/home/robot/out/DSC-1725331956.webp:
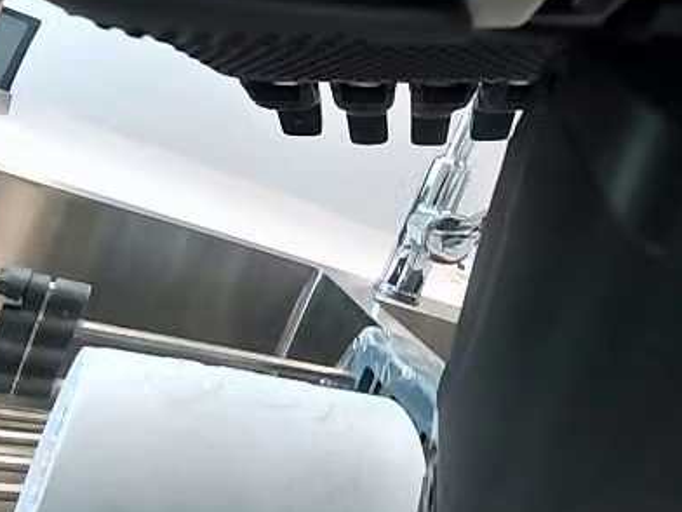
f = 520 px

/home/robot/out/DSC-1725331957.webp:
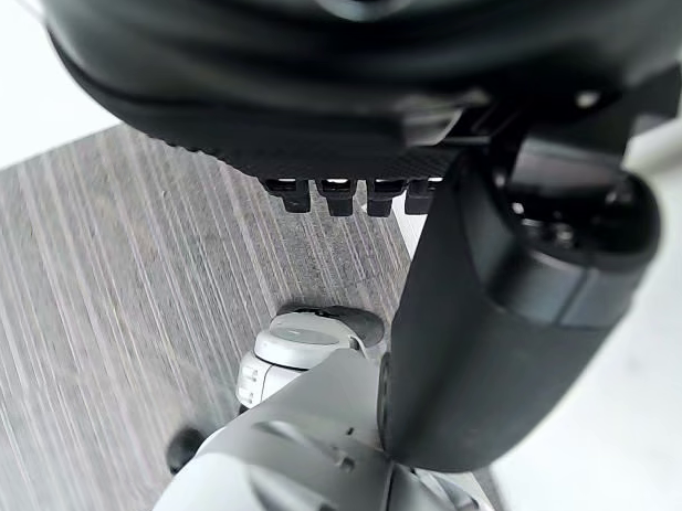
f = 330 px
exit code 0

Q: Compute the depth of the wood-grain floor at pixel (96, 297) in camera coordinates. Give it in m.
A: 0.624 m
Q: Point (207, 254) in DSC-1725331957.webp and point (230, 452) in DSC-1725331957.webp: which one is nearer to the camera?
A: Point (230, 452) in DSC-1725331957.webp
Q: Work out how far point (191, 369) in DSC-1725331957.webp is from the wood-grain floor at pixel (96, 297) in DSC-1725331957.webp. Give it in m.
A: 0.221 m
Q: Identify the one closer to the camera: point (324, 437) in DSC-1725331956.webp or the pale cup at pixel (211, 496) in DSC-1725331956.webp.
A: The pale cup at pixel (211, 496) in DSC-1725331956.webp
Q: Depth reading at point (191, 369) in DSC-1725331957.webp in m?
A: 0.603 m
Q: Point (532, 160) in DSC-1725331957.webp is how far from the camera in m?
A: 0.044 m
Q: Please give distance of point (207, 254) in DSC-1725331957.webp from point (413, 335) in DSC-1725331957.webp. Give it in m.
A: 0.612 m
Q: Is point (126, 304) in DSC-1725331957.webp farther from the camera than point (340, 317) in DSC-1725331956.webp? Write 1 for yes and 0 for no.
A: 1
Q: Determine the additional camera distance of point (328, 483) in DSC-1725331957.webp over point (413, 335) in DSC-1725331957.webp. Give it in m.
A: 0.027 m
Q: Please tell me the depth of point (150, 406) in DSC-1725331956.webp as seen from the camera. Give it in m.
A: 0.136 m
